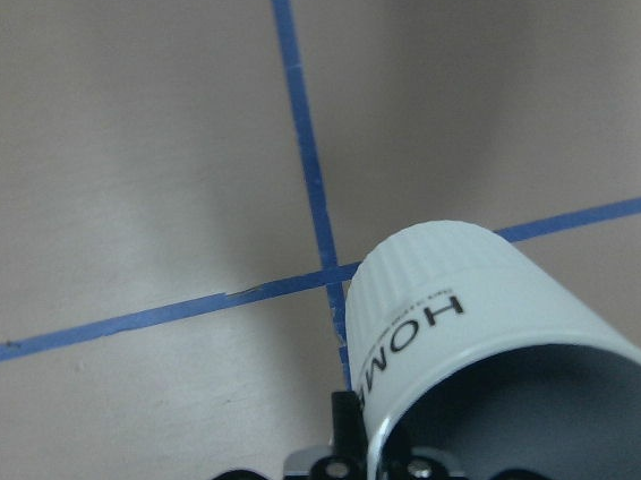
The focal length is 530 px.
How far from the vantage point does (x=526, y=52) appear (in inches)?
11.55

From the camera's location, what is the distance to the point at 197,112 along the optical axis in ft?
0.942

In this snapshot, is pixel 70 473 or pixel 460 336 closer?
pixel 460 336

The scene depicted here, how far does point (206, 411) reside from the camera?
0.327 metres

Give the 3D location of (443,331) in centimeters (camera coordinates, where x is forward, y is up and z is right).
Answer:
(13.6, -2.4, 3.2)

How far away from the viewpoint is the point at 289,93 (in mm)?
288

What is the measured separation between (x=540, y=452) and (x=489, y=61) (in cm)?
20.8

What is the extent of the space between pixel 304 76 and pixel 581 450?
8.58 inches

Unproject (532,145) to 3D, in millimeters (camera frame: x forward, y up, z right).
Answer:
(305, 55, 123)

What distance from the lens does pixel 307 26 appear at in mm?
282

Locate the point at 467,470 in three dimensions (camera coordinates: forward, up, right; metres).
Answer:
(0.187, -0.082, 0.052)

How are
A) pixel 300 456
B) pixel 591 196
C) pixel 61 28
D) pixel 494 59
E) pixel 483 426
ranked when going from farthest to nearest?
pixel 591 196 → pixel 494 59 → pixel 61 28 → pixel 483 426 → pixel 300 456

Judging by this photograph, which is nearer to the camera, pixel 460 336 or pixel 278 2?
pixel 460 336

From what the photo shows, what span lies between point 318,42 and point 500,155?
0.122 metres

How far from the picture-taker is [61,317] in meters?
0.307

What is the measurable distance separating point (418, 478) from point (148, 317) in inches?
9.25

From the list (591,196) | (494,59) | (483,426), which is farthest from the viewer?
(591,196)

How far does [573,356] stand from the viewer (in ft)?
0.571

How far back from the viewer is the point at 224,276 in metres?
0.309

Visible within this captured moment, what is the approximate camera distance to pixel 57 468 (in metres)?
0.328

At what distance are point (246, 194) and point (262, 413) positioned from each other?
0.139m

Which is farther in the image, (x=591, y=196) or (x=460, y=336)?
(x=591, y=196)

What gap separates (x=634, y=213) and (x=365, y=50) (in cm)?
19.2
